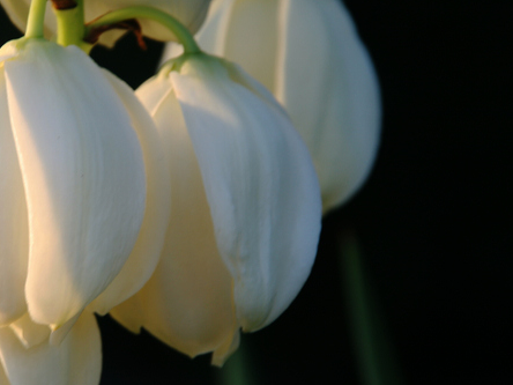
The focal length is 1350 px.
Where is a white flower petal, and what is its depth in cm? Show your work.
Pixel: (72, 177)
Edges: (62, 47), (81, 309)
Span in the image = √((81 − 62)² + (309 − 47)²) = 263 px
Physical span ≈ 4.2 cm
Depth = focal length × physical span ÷ span in the image = 1350 × 4.2 ÷ 263 = 21.6 cm
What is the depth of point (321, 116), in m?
0.317
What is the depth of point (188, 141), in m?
0.231
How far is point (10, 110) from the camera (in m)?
0.217
